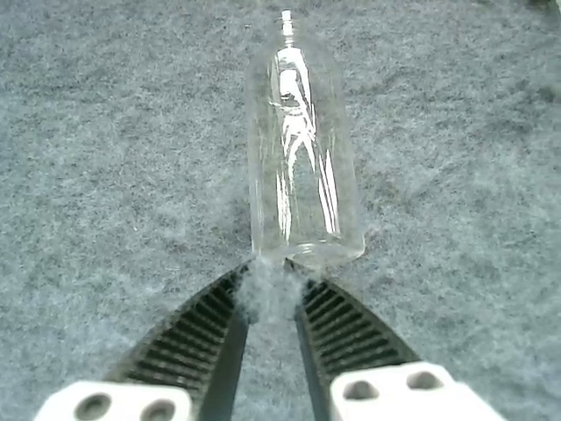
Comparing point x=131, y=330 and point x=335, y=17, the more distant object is point x=335, y=17.
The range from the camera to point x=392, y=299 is 16.2 centimeters.
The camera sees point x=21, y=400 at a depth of 16.1 centimeters.
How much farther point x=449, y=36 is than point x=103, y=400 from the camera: 12.8 centimeters.
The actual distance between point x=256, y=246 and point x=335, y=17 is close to 13.0 centimeters.
